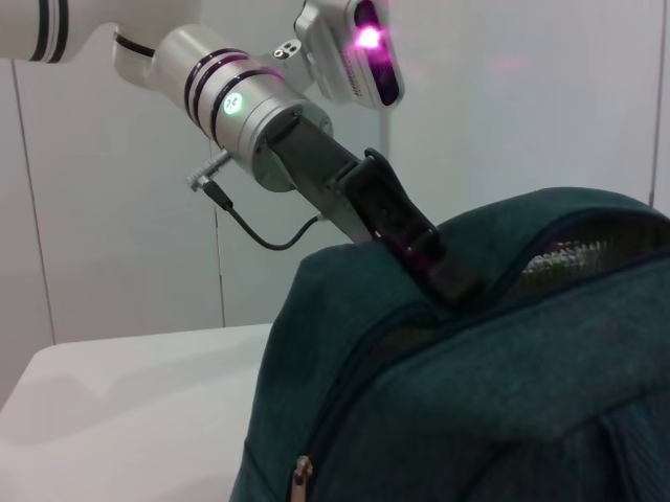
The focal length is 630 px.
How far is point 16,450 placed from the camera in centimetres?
56.3

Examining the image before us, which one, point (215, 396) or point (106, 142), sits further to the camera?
point (106, 142)

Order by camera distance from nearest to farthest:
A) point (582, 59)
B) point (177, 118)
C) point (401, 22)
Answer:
point (582, 59) < point (401, 22) < point (177, 118)

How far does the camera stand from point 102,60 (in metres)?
1.255

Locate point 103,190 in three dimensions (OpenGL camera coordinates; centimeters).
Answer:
(-50.3, 13.1, -134.4)

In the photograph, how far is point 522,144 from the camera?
693 mm

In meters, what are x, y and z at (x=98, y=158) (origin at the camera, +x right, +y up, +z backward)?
(-0.502, 0.195, -1.320)

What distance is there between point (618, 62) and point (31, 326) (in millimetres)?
1326

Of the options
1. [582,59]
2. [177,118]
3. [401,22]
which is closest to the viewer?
[582,59]

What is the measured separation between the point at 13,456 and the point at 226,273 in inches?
35.20

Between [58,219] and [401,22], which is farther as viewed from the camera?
[58,219]

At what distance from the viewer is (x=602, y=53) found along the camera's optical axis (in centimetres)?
56.0

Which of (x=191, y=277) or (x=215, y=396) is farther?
(x=191, y=277)

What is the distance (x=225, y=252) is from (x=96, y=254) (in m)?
0.275

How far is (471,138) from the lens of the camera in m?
0.803

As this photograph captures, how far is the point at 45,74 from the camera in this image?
125.3 cm

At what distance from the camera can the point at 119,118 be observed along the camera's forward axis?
1.297m

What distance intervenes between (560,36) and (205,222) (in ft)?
3.095

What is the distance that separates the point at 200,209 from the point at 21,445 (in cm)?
85.3

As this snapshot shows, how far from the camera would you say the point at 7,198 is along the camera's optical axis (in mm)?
1331

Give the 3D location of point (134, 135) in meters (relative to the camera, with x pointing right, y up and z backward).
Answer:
(-0.427, 0.242, -1.312)

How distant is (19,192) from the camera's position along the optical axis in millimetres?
1329

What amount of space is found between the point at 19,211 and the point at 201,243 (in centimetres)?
37.6
